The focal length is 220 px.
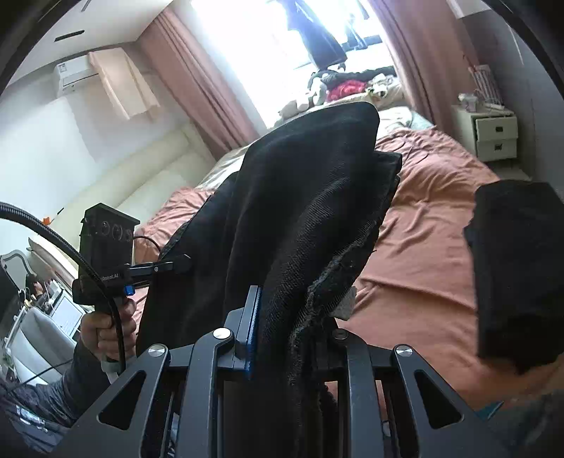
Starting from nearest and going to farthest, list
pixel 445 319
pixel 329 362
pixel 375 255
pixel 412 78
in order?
pixel 329 362 → pixel 445 319 → pixel 375 255 → pixel 412 78

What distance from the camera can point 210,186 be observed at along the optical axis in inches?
57.08

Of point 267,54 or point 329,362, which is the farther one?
point 267,54

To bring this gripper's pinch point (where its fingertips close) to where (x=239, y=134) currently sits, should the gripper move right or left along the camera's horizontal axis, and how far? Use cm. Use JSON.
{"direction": "left", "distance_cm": 33.2}

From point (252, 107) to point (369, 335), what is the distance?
190.3cm

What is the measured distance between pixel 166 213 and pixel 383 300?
1.262 m

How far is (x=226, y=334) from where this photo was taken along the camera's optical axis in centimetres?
8.0

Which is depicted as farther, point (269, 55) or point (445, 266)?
point (269, 55)

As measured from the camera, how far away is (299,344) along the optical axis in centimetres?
8.0

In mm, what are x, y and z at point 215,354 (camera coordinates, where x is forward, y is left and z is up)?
(69, 22, -42)

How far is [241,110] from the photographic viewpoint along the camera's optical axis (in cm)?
169.9

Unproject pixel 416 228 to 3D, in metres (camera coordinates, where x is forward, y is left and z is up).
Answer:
(0.438, -0.321, 0.021)

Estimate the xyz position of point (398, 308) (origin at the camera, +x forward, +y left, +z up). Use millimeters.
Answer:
(322, -205, -121)

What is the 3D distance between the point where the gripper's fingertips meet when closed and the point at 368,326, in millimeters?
273

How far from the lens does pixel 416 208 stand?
48.9cm

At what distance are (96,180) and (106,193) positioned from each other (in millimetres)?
122

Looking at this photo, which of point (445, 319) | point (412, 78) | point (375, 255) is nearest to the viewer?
point (445, 319)

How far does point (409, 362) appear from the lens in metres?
0.057

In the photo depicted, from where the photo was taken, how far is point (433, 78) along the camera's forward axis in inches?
36.85

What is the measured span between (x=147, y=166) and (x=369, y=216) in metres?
1.794

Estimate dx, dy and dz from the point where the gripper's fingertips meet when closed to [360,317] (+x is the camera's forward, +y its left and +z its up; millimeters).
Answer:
(220, -143, -105)

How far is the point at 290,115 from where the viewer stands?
1.605 m

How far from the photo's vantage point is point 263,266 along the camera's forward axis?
0.130 m

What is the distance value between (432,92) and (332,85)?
2.749 ft

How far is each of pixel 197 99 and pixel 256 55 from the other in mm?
757

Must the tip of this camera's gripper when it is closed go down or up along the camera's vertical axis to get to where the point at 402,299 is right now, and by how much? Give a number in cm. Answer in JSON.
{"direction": "down", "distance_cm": 7.3}

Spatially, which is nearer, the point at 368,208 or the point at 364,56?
the point at 368,208
